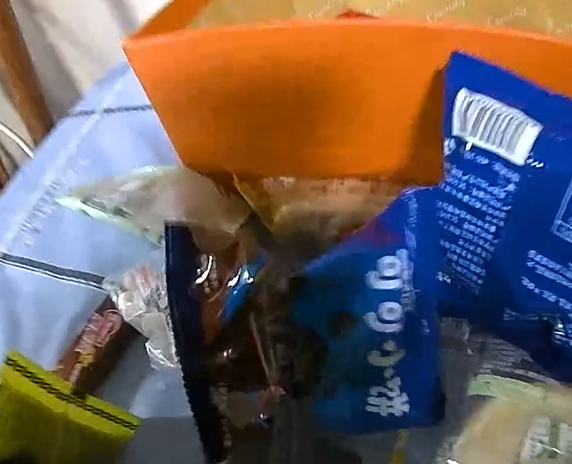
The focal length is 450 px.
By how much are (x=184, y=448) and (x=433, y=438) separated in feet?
0.364

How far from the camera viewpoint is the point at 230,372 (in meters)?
0.156

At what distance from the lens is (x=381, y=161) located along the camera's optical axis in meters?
0.208

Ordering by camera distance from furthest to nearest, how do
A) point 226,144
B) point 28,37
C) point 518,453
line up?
point 28,37 → point 226,144 → point 518,453

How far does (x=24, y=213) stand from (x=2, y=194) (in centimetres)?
5.8

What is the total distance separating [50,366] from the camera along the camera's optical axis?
231 mm

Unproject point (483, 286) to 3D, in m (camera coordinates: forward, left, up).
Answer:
(0.166, -0.078, -0.020)

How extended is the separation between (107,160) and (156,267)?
179 mm

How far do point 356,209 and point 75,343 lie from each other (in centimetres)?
16.3

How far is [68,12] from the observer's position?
52.7cm

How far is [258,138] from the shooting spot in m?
0.221

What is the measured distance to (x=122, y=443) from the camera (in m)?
0.182

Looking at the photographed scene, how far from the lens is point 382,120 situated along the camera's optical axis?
19.0 cm

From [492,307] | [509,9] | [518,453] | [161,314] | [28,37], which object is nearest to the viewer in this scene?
[518,453]

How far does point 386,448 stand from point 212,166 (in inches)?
6.74

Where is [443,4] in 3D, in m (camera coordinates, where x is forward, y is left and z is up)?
(0.319, -0.125, 0.190)

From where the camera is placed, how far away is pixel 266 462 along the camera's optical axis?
0.279 ft

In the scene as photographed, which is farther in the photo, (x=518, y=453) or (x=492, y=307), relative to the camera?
(x=492, y=307)

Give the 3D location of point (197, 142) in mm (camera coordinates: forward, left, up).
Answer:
(238, 48, 49)

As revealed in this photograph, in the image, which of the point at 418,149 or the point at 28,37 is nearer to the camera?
the point at 418,149

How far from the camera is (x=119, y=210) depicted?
22.3 cm

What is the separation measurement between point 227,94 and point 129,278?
0.324 ft

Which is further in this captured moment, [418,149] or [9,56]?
[9,56]
